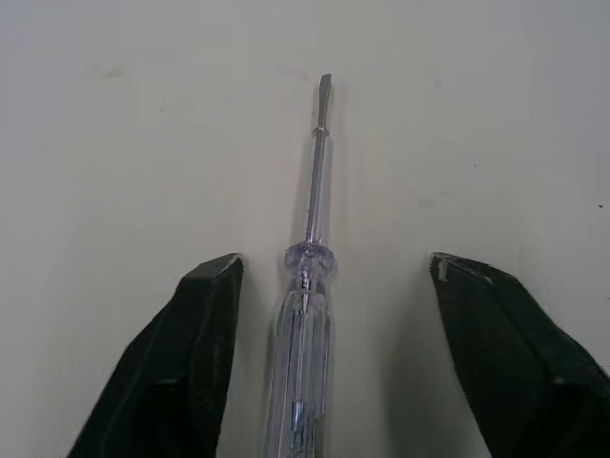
Query: Distance of the spot at pixel (370, 385) relative to the spot at pixel (426, 423)? [centimeters]
Result: about 1.5 cm
Query: Checking: how far is the spot at pixel (322, 229) from my camera right now? [centimeters]
Result: about 10.8 cm
Query: What's the distance to the spot at pixel (402, 278) from the camera position? [centimeters]
Result: about 10.1 cm
